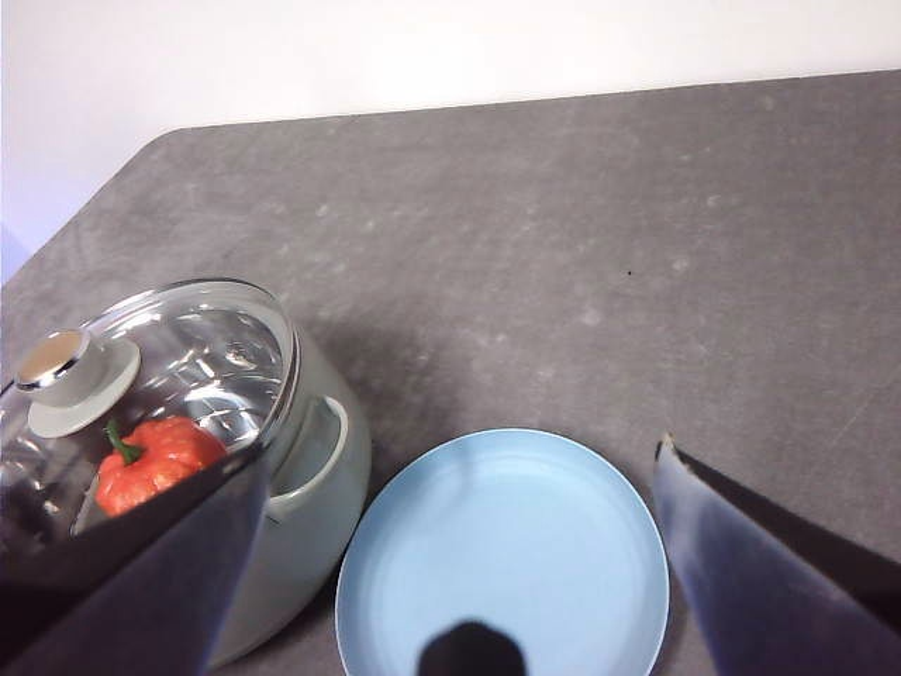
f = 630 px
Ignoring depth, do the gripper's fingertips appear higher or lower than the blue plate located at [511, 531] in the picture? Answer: higher
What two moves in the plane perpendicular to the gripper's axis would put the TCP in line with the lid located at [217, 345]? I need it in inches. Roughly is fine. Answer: 7 in to the left / 4 in down
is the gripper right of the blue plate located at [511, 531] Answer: no
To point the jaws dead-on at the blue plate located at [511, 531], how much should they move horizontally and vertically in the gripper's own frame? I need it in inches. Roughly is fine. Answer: 1 in to the right / 8 in down
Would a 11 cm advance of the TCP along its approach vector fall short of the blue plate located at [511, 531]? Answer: yes
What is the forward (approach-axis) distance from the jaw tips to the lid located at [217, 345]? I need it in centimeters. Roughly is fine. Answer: 33 cm
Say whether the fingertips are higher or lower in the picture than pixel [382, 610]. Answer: higher
